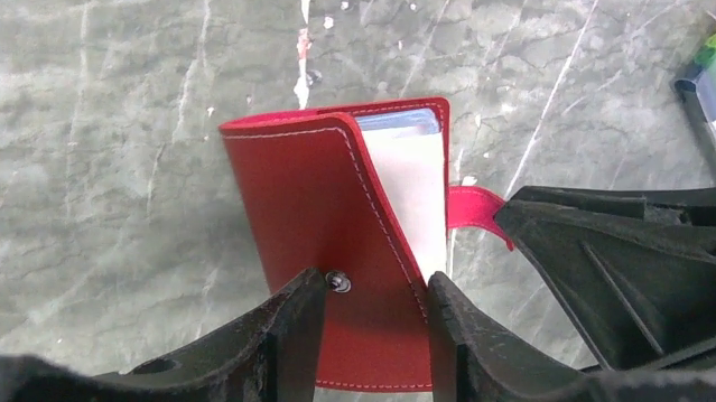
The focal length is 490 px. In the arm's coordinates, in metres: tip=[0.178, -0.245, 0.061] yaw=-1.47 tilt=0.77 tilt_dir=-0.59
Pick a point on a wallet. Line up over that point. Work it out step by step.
Wallet: pixel (354, 207)
Spot straight below the gripper: (365, 270)
Gap right in the image ≈ -0.003 m
Gap up in the image ≈ 0.021 m
Image right, in the arm's axes = (cos(yaw), sin(yaw)) = (cos(-1.47), sin(-1.47)) = (0.101, -0.995)
Image up, in the arm's axes = (-sin(yaw), cos(yaw)) = (0.995, 0.101)
Move = gap right · image right + gap up · image up = -0.003 · (0.101, -0.995) + 0.021 · (0.995, 0.101) = (0.021, 0.005) m
Goal = tip + move = (0.178, -0.245) + (0.021, 0.005) = (0.199, -0.240) m
Length of the move = √(0.021² + 0.005²) = 0.022 m
Already lined up (within 0.02 m)? 0.022 ≥ 0.02, so no
